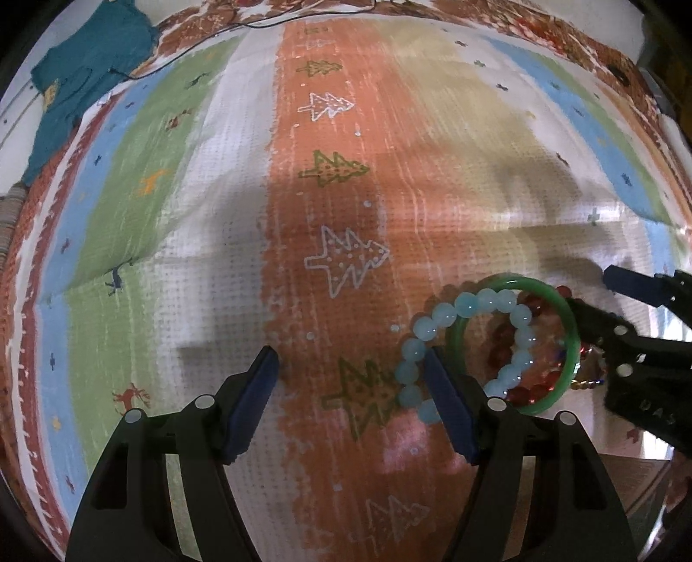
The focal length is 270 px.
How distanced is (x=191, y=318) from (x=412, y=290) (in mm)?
112

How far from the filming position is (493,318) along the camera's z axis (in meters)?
0.123

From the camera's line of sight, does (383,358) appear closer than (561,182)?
Yes

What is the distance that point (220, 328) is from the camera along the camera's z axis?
11.6 cm

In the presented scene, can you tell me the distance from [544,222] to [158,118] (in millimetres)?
356

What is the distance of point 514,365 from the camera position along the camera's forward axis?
103 millimetres

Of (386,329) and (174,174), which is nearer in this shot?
(386,329)

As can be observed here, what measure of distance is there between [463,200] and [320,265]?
91 mm

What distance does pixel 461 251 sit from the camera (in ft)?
0.433

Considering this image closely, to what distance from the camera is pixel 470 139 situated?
0.158m

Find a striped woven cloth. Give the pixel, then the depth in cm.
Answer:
[242,225], 13.2 cm

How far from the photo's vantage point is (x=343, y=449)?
0.331 feet

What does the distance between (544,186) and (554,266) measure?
2.47 inches

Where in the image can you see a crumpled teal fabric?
[87, 73]

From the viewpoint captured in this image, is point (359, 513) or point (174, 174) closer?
point (359, 513)

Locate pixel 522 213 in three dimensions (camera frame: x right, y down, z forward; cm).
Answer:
(10.7, -4.5, 13.8)

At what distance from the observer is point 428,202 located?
0.458ft

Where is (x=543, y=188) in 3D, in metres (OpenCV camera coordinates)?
(0.137, -0.069, 0.143)

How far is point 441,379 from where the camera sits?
92 millimetres
